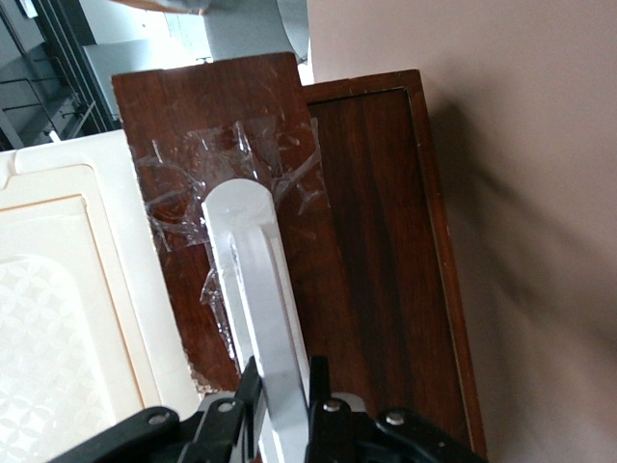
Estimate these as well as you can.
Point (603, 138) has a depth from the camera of 159 millimetres.
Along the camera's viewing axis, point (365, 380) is 185 millimetres out.
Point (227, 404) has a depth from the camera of 115 millimetres.
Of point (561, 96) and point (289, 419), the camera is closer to point (289, 419).
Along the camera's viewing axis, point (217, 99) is 157 millimetres out.
